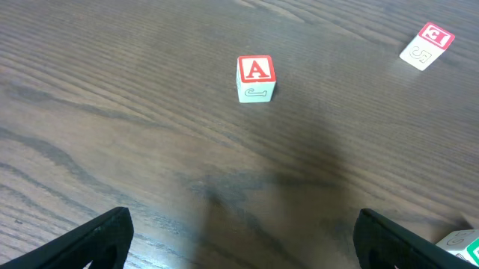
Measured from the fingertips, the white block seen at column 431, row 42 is 0.27 meters away.
